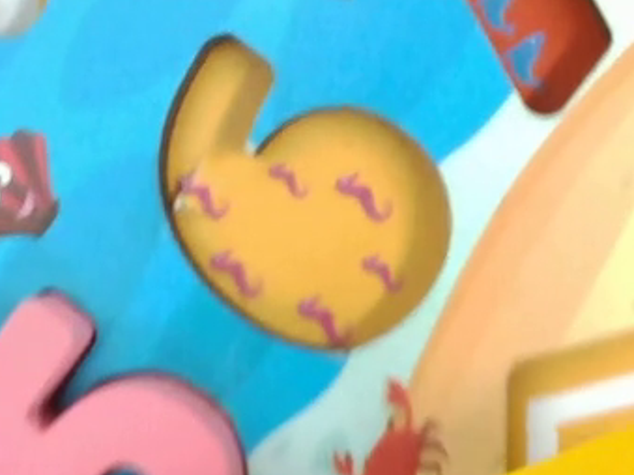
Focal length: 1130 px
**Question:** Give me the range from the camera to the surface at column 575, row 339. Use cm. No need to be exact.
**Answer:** 14

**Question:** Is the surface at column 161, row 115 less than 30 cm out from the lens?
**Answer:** yes

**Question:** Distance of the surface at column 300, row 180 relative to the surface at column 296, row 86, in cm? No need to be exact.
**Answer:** 1

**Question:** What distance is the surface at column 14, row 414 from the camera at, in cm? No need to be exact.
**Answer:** 14

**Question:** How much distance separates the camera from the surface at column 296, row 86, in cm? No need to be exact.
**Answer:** 14

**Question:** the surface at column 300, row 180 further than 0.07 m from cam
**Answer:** yes

